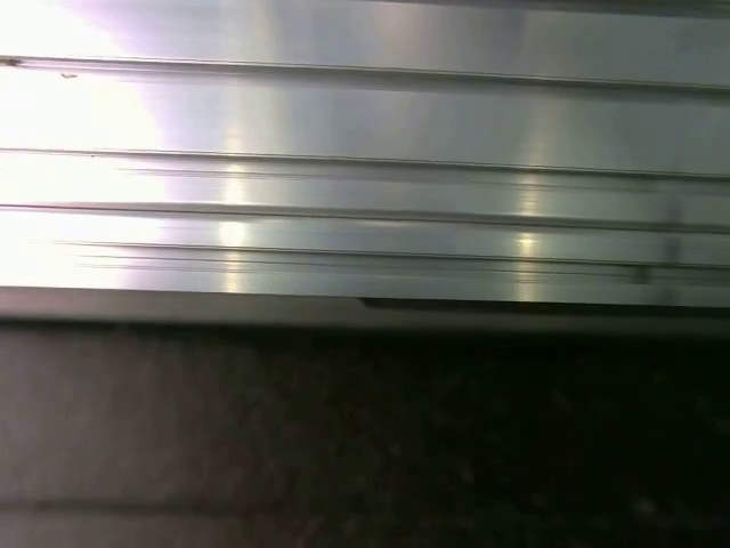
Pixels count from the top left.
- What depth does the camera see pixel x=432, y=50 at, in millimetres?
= 193
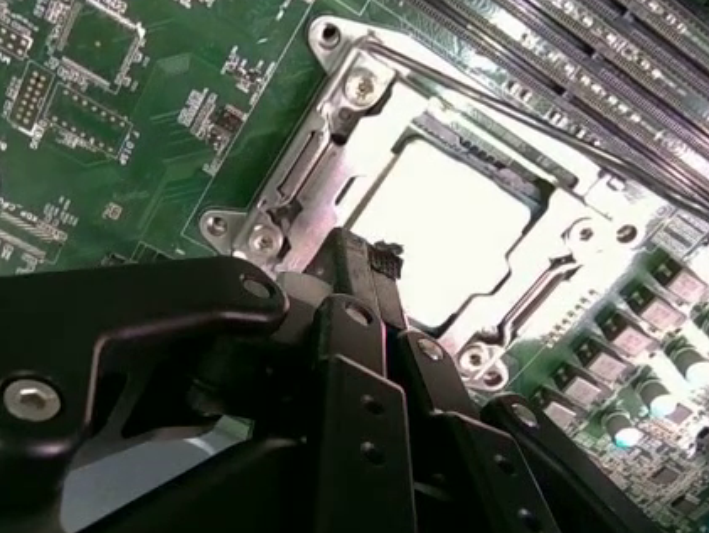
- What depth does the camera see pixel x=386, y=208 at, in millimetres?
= 170
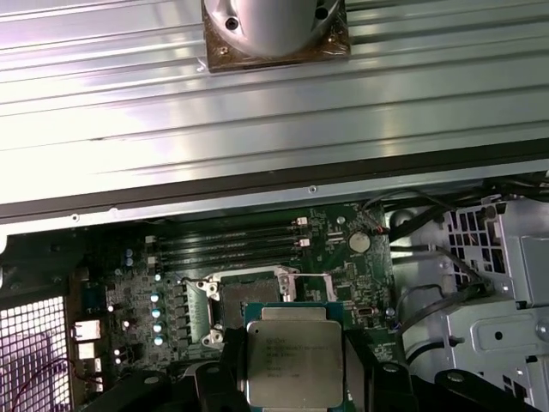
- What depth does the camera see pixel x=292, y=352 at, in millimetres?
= 149
